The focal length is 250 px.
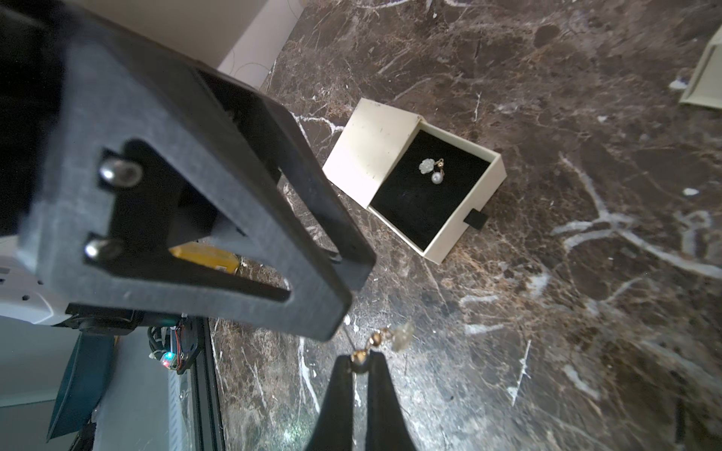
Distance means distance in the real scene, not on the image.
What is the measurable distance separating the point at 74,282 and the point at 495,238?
196mm

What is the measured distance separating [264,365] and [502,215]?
277mm

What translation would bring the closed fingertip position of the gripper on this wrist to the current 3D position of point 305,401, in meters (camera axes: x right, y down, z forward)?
(-0.050, 0.102, 0.137)

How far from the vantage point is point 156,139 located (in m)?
0.06

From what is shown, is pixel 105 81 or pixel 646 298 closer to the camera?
pixel 105 81

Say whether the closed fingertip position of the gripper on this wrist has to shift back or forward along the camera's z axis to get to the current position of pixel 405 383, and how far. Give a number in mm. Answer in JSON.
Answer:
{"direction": "forward", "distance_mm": 85}

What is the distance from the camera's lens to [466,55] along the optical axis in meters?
0.23

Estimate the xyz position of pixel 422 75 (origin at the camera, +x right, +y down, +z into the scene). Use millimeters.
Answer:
(63, -138, 251)

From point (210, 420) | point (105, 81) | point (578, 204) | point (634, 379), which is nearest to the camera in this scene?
point (105, 81)

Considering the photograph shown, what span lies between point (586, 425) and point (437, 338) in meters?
0.08

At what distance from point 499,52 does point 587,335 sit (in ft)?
0.65

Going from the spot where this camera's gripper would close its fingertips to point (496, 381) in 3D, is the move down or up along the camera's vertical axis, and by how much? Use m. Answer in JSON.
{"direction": "down", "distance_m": 0.036}

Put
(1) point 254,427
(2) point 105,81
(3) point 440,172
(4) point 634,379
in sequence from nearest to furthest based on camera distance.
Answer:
1. (2) point 105,81
2. (4) point 634,379
3. (3) point 440,172
4. (1) point 254,427

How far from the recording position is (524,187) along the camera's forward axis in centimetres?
16.7

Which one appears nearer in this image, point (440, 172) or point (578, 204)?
point (578, 204)

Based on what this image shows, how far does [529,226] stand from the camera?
16.0 centimetres

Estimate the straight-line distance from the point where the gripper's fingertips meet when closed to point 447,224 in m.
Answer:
0.10

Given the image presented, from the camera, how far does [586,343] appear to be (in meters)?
0.13

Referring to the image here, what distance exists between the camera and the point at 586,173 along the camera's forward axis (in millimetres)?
148

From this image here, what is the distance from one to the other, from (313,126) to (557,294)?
321mm

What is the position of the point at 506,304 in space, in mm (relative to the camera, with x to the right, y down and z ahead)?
(90, 46, 155)

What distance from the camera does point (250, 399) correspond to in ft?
0.92

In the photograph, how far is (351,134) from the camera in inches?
9.27

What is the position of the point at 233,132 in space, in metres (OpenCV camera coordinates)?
(-0.035, -0.023, 0.069)

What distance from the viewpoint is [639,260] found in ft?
0.41

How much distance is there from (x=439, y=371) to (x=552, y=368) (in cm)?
6.4
